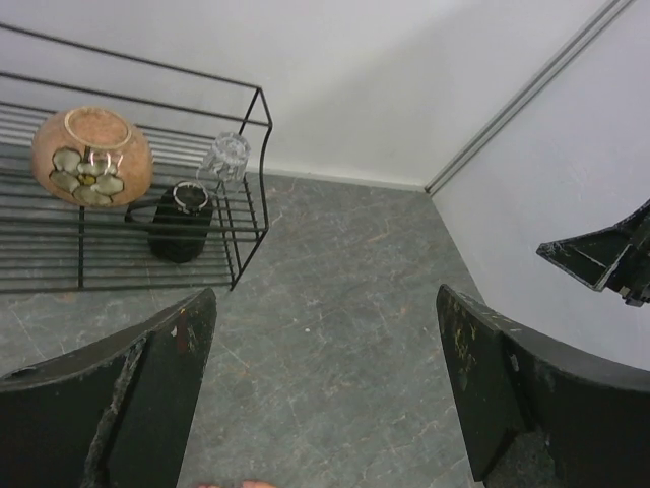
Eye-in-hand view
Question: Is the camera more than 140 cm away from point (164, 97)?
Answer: No

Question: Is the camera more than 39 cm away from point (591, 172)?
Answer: Yes

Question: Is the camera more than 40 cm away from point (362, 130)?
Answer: Yes

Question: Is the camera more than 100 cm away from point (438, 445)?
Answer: No

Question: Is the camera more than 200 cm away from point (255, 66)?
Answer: No

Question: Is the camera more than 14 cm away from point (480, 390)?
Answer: No

